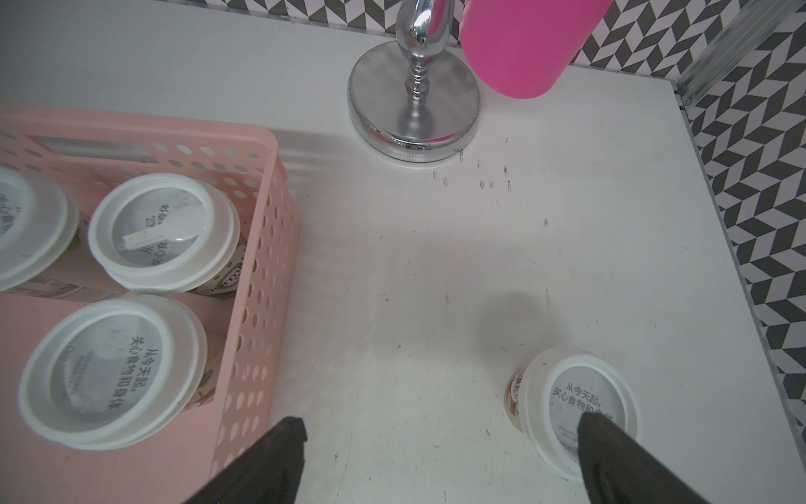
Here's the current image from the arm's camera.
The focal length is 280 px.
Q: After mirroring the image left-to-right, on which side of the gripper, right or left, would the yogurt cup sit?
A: Left.
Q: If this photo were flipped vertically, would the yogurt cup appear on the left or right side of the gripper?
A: Right.
